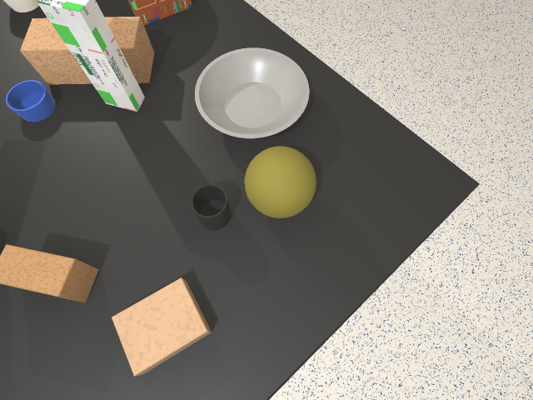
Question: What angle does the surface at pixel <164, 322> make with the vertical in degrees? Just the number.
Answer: 90

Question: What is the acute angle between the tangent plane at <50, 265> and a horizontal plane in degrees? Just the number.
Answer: 0

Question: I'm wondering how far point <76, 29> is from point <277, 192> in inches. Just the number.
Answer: 9

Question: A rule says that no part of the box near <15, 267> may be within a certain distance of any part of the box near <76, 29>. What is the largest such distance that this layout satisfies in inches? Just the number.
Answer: 7

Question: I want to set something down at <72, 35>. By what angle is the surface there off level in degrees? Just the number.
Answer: 90

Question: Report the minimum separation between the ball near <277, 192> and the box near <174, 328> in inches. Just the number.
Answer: 4

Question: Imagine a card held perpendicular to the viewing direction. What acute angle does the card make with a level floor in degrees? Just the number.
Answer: 24

